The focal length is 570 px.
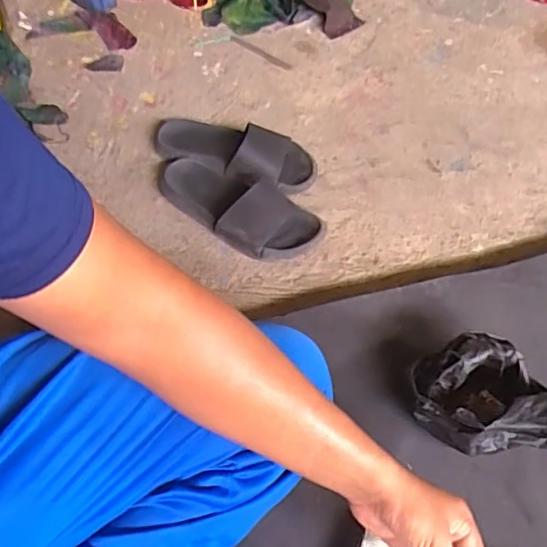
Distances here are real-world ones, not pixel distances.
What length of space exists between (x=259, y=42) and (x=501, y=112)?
49.0 centimetres

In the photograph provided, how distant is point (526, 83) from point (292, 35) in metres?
0.48

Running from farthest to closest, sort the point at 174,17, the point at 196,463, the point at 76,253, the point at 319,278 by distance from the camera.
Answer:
the point at 174,17 → the point at 319,278 → the point at 196,463 → the point at 76,253

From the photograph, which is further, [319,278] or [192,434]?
[319,278]

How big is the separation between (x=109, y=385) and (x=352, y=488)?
0.791 feet

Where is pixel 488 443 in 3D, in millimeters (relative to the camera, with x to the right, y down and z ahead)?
(243, 192, 625)

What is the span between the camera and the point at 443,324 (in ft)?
2.55

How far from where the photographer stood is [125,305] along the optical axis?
389 millimetres

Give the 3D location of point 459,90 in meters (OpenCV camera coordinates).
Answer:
(0.364, -0.356, 1.130)

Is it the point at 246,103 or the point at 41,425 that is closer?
the point at 41,425

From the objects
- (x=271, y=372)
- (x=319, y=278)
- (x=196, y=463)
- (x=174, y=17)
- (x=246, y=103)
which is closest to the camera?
(x=271, y=372)

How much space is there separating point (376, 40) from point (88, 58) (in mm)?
571

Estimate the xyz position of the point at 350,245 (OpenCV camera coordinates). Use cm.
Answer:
(12.2, -4.2, 89.7)

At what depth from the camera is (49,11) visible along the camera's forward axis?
3.733ft

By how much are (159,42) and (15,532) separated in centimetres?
92.9

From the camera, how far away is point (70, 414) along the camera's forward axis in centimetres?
50.6

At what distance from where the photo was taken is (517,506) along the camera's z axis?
636 millimetres

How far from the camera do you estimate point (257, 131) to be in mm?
955

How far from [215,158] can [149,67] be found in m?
0.29

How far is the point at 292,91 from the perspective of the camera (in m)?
1.09

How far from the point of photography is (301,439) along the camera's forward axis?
45.9 cm

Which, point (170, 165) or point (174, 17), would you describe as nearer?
point (170, 165)

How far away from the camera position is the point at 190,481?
1.704ft
